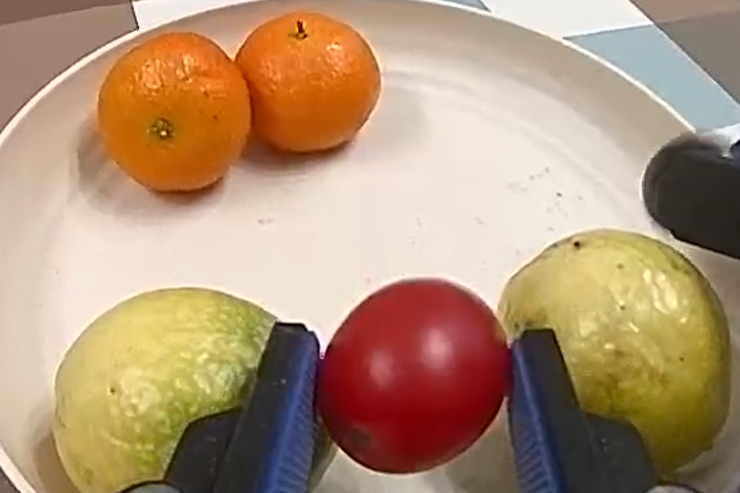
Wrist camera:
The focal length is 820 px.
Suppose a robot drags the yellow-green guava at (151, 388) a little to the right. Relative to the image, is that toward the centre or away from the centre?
toward the centre
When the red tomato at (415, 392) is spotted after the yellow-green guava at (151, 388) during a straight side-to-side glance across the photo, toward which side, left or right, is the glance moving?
right
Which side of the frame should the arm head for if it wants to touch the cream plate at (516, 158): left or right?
right
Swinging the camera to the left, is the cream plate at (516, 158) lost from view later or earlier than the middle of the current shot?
earlier
